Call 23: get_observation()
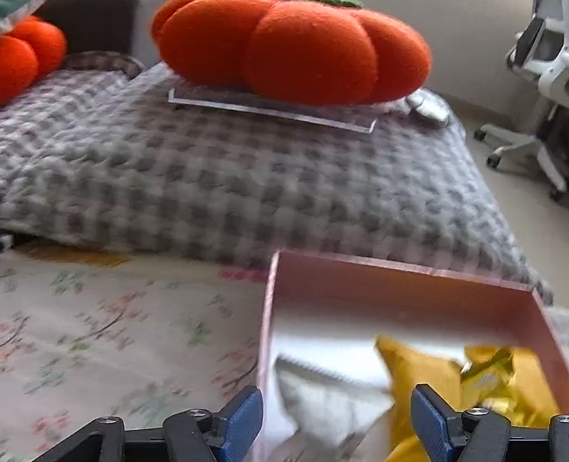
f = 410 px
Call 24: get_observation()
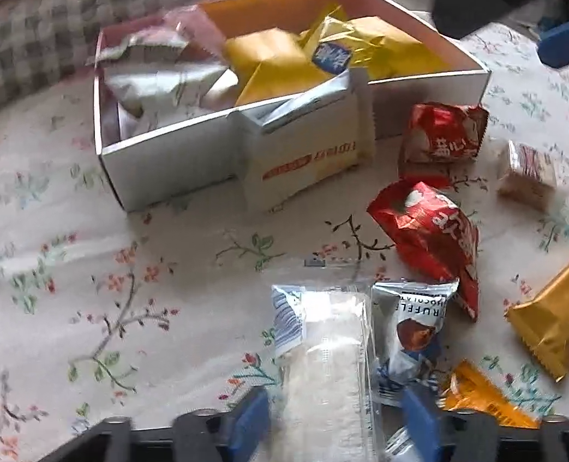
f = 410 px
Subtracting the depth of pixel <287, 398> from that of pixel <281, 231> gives 3.6in.
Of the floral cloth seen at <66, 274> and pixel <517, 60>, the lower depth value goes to the floral cloth seen at <66, 274>.
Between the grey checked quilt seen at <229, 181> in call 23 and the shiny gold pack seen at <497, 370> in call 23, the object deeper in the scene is the grey checked quilt.
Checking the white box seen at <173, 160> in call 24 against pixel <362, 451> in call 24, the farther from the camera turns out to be the white box seen at <173, 160> in call 24.
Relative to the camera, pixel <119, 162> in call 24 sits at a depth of 7.7in.
